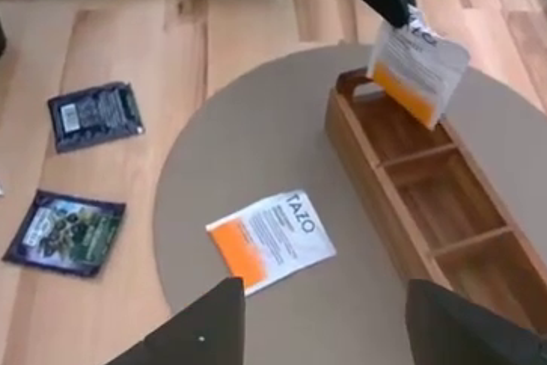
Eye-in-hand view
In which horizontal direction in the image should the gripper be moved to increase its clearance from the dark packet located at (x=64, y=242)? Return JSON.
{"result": "right"}
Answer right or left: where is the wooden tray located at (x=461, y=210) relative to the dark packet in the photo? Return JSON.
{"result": "right"}
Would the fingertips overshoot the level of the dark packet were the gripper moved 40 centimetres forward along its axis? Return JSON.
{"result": true}
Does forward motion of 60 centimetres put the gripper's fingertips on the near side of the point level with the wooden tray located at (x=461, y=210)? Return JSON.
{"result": false}
